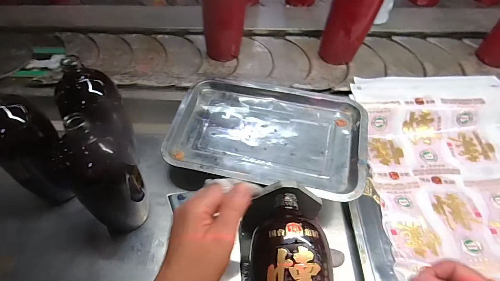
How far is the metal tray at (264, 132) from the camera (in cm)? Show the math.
Edge pixels: (174, 116), (366, 155)
True span ≈ 32.8 cm
Apparent span = √((366 − 174)² + (155 − 116)²) = 196 px
Focal length ≈ 290 px
Depth = focal length × true span ÷ apparent span = 290 × 32.8 ÷ 196 = 48.5 cm
